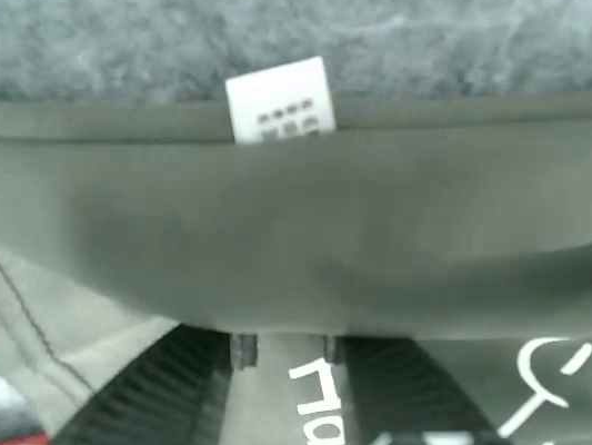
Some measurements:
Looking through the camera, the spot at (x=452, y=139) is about 9.2 cm away.
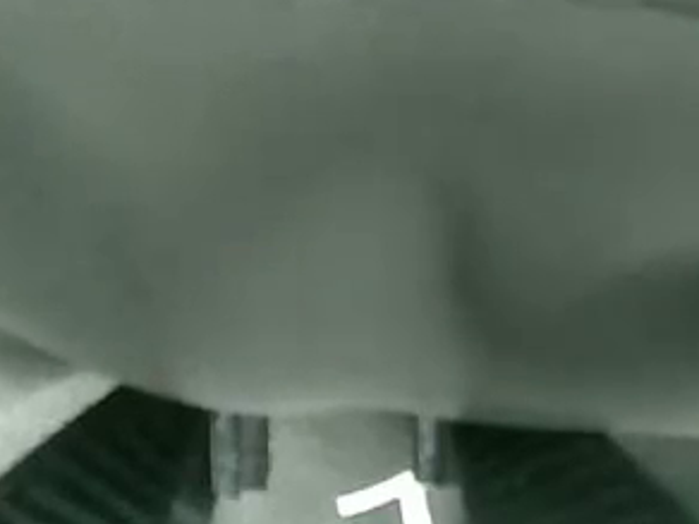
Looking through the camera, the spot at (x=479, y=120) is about 9.7 cm away.
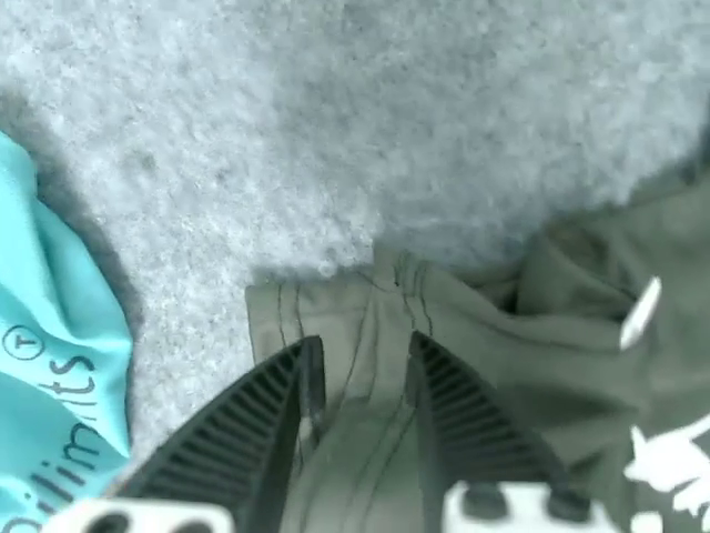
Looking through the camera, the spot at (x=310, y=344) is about 12.5 cm away.
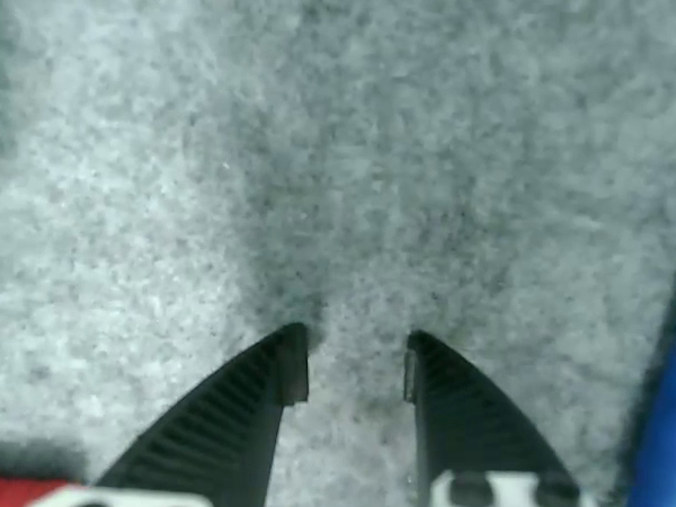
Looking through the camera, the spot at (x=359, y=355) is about 13.1 cm away.
